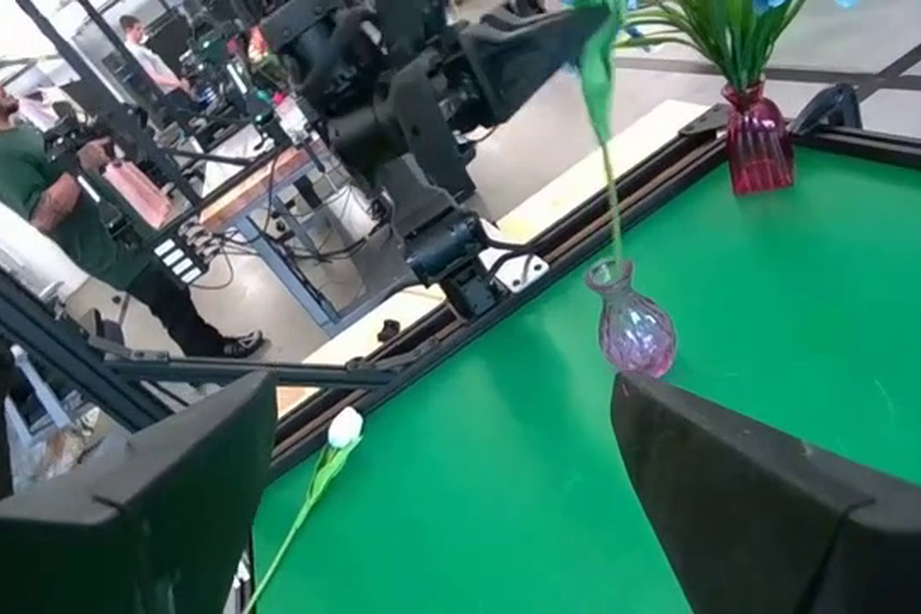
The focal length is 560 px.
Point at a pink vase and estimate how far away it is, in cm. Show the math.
Pixel: (756, 137)
Endpoints: (753, 91), (764, 191)
Size in pixels = √((764 - 753)² + (191 - 91)²) = 101 px
Real size ≈ 10.0 cm
Distance from the camera = focal length × real size / size in pixels = 560 × 10.0 / 101 = 55.4 cm
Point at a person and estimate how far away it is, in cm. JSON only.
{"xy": [31, 162], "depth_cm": 185.4}
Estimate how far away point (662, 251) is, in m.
0.579
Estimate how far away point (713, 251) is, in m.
0.540
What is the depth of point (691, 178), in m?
0.623
